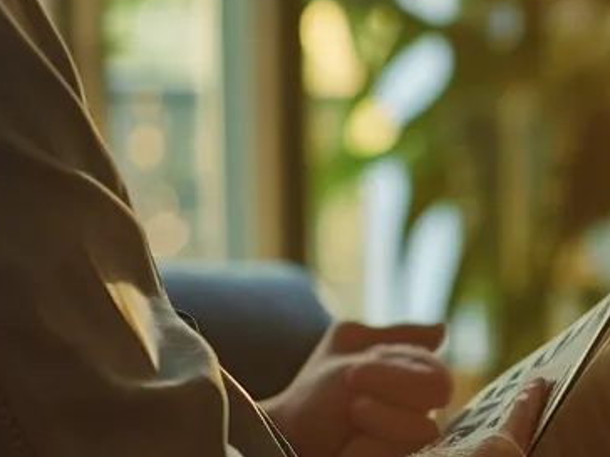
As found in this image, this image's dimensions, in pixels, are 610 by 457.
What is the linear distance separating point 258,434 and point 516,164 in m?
2.01

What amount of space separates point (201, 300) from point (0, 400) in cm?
91

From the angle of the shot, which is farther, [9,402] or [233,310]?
[233,310]

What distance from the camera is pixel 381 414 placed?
1.44 m

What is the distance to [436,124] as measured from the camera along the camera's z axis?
10.1 feet

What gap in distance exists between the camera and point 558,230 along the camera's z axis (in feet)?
9.70

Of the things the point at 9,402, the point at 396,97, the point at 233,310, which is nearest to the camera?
the point at 9,402

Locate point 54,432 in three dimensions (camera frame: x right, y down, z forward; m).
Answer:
(-0.09, 0.07, 0.96)

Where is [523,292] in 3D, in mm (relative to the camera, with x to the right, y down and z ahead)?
(251, 73, 3023)

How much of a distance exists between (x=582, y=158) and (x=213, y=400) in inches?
77.8

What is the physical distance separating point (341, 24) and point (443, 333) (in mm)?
1810

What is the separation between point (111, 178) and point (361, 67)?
86.9 inches

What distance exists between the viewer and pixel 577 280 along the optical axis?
10.0 ft

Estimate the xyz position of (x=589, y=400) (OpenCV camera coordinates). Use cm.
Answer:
(16, 10, 147)

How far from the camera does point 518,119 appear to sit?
3.13m

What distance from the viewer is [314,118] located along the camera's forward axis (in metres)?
3.31

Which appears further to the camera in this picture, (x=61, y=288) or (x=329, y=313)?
(x=329, y=313)

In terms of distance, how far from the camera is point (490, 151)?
122 inches

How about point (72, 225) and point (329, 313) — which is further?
point (329, 313)

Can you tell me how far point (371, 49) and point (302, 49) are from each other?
3.3 inches

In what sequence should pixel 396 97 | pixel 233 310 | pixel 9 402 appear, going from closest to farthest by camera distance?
pixel 9 402 < pixel 233 310 < pixel 396 97

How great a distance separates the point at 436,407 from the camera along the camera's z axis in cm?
150

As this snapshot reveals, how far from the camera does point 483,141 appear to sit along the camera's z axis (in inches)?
122
